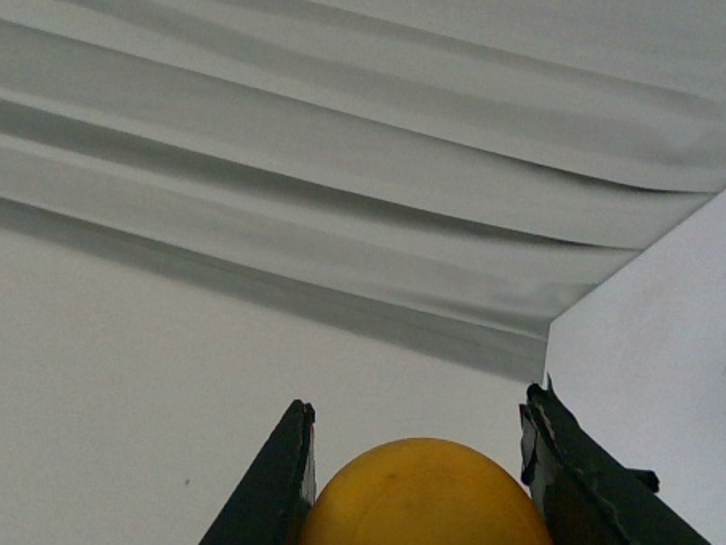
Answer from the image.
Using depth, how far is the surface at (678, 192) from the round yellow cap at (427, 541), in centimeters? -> about 57.2 centimeters
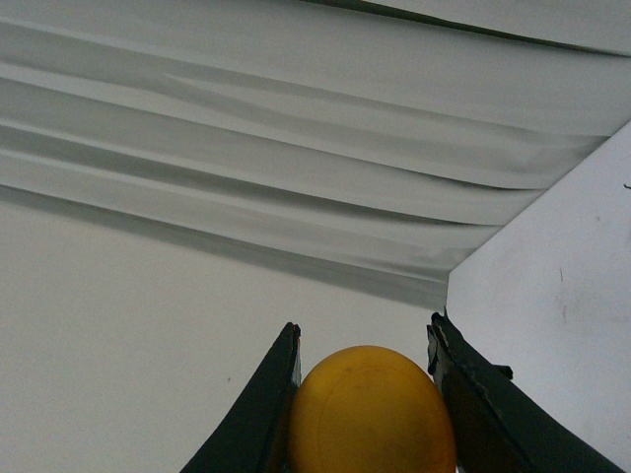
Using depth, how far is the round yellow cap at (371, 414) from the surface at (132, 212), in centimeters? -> about 86.7 centimeters
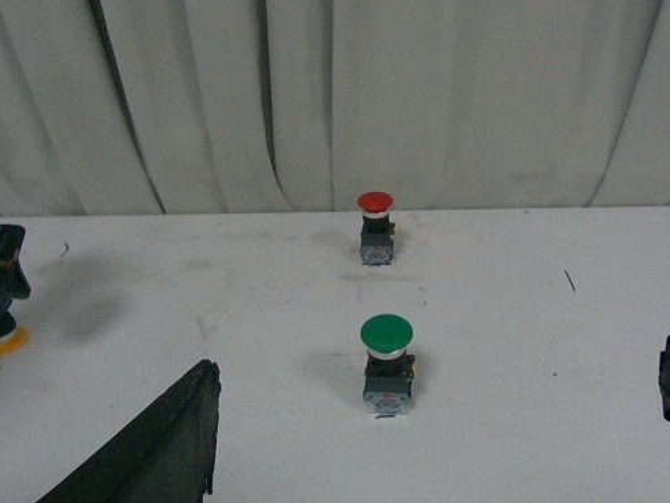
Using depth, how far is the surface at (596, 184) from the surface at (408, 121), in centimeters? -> about 25.2 centimeters
